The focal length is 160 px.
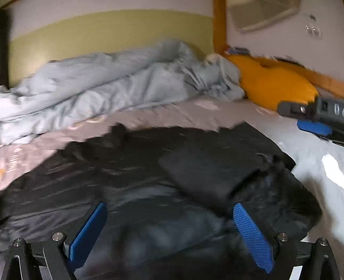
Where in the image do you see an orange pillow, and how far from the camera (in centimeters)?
(274, 83), 61.6 centimeters

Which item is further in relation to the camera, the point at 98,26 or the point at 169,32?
the point at 169,32

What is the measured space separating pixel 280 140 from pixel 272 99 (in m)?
0.342

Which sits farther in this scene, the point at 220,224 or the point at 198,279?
the point at 220,224

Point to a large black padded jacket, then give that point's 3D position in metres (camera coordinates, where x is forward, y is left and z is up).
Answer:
[128,189], at (0.248, 0.070, -0.079)

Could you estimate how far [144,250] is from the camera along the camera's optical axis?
0.417ft

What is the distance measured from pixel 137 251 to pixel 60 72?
68.8 cm

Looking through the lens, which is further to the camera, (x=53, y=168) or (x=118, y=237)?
(x=53, y=168)

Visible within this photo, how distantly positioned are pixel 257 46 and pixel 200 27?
44.1cm

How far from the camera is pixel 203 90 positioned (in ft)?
2.712

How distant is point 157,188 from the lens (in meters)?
0.248

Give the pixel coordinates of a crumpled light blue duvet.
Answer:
[107, 89]

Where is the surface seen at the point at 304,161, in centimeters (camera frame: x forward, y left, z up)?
(30.5, -33.4, -4.4)

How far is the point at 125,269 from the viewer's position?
0.108 m

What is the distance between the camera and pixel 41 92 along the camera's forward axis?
18.31 inches

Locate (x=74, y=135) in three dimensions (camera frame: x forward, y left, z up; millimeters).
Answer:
(481, 330, 24)

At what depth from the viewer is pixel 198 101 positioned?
730mm

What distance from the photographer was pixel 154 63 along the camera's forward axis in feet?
2.309

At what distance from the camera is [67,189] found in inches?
9.90

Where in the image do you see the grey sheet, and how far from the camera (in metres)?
[171,115], 0.579 metres

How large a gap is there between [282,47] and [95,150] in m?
1.119
